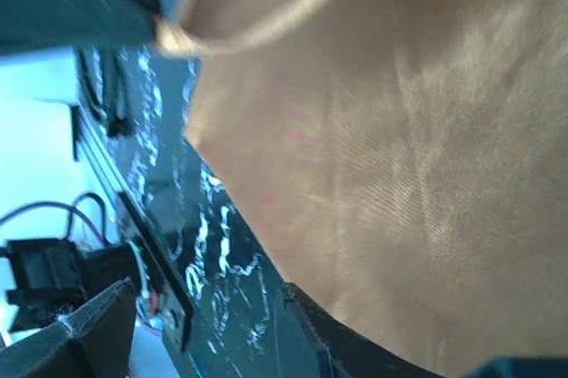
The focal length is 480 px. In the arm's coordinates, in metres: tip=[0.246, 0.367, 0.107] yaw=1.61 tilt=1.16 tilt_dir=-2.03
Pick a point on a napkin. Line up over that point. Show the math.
Napkin: pixel (444, 152)
Where the gripper would land: (407, 237)
Error right in the picture ≈ 0.009 m
Error up in the picture ≈ 0.036 m
Picture right, in the arm's axes = (cos(yaw), sin(yaw)) = (cos(1.61), sin(1.61)) = (-0.039, 0.999)
Picture up, in the arm's axes = (-sin(yaw), cos(yaw)) = (-0.999, -0.039)
Move = error right · picture right + error up · picture up = 0.009 · (-0.039, 0.999) + 0.036 · (-0.999, -0.039) = (-0.036, 0.008) m
Goal = tip + move = (0.246, 0.367) + (-0.036, 0.008) = (0.210, 0.375) m
Distance to move = √((-0.036)² + 0.008²) = 0.037 m
Lined up already (within 0.02 m)? 0.037 ≥ 0.02, so no
